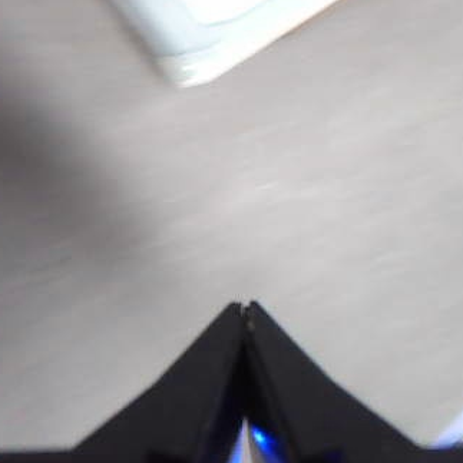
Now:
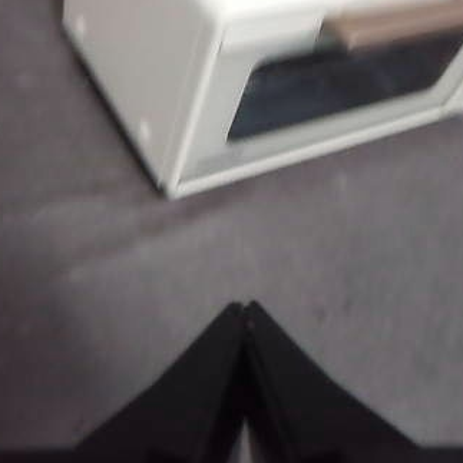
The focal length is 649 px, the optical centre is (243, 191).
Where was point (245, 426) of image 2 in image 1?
on the gripper
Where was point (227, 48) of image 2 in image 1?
out of view
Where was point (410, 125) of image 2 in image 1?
out of view
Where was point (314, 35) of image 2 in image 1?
out of view
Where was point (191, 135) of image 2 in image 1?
out of view
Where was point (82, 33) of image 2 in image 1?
out of view
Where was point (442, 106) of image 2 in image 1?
out of view
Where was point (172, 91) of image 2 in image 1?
out of view
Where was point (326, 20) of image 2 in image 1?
out of view
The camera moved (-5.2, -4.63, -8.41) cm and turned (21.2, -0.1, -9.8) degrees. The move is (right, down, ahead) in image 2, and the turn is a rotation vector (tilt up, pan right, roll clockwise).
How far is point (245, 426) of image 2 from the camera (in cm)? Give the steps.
Match in image 1: it moves with the camera, so can't triangulate
Depth by eye ≈ 12.3 cm
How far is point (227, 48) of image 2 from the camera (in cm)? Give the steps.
Match in image 1: out of view, so can't triangulate
Depth by eye ≈ 38.4 cm
